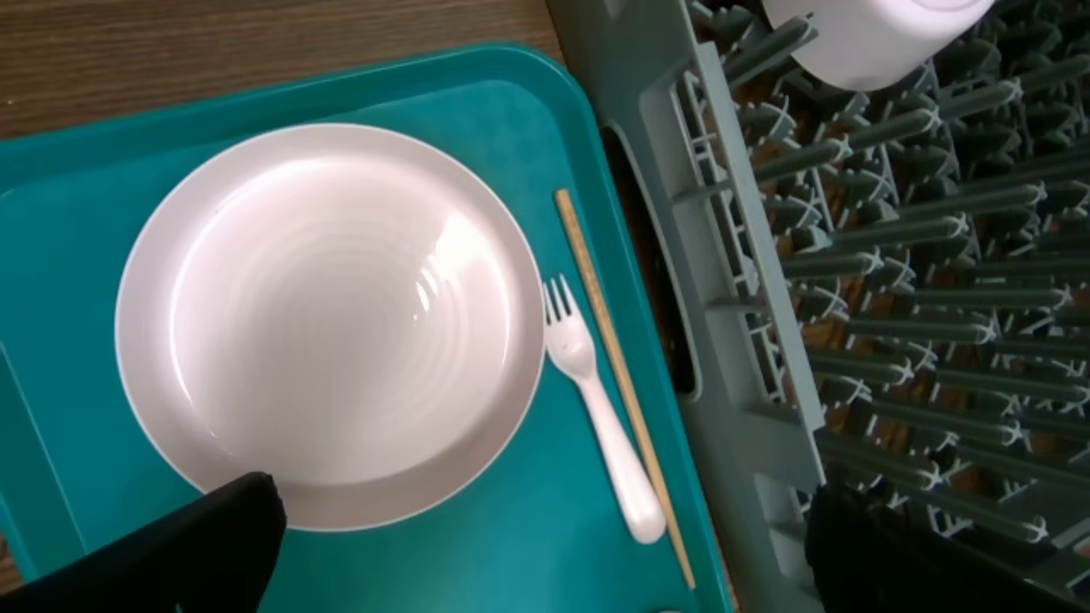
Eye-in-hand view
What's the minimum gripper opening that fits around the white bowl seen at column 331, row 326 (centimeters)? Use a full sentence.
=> The breadth of the white bowl seen at column 331, row 326 is about 18.4 cm.
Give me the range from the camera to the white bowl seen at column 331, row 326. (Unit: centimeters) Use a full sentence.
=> The white bowl seen at column 331, row 326 appears at a camera distance of 26.5 cm.
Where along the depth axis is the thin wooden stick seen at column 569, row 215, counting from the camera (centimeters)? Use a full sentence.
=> The distance between the lens and the thin wooden stick seen at column 569, row 215 is 29.2 cm.
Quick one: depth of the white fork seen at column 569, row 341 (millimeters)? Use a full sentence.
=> Looking through the camera, the white fork seen at column 569, row 341 is about 292 mm away.
